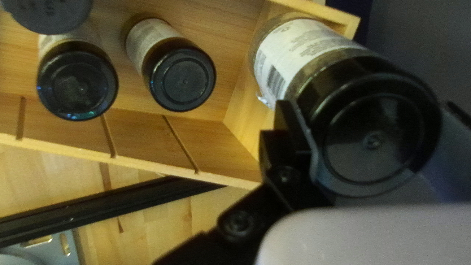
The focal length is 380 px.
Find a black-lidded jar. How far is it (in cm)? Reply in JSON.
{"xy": [175, 66], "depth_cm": 23.6}
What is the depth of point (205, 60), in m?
0.24
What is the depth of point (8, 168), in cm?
34.1
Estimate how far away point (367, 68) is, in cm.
13.8
